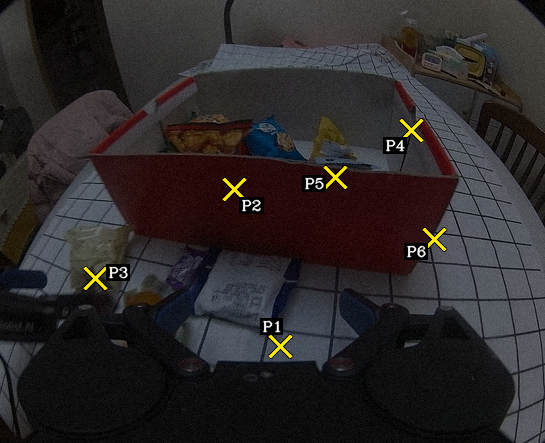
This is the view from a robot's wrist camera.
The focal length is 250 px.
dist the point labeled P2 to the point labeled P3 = 161 millimeters
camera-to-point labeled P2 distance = 161 millimeters
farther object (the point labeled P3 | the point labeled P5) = The point labeled P3
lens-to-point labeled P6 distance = 219 millimeters
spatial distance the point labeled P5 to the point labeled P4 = 129 millimeters
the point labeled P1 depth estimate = 172 millimeters
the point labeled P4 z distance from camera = 192 millimeters
